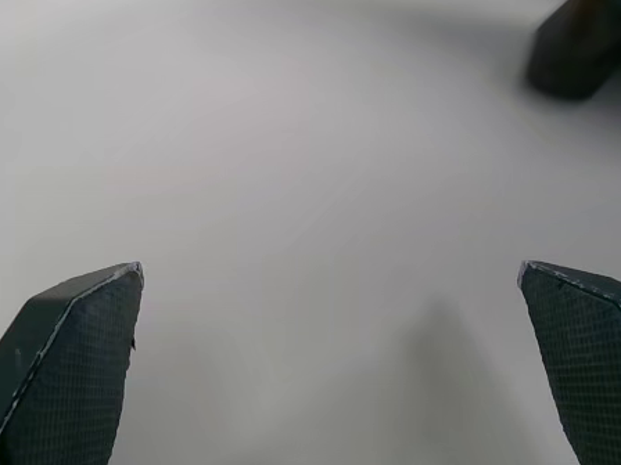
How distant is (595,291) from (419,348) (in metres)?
0.039

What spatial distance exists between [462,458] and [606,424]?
0.025m

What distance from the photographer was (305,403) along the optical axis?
0.339 ft

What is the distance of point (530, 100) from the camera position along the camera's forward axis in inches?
6.84

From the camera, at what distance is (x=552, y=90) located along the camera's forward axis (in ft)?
0.580

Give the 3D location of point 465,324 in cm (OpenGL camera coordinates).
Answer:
(3.1, -1.9, -11.4)

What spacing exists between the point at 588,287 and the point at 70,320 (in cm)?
7.3

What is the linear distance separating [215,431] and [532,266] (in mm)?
63

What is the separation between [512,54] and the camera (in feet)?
0.632

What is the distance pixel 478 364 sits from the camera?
108 mm

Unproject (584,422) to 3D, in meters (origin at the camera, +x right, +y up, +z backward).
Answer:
(0.040, -0.028, -0.083)

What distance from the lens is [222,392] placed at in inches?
4.03

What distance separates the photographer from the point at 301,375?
10.7 cm

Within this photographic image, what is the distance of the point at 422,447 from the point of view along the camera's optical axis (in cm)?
9.7

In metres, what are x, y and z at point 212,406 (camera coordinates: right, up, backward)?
(-0.018, -0.032, -0.100)

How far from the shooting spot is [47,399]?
0.063 meters
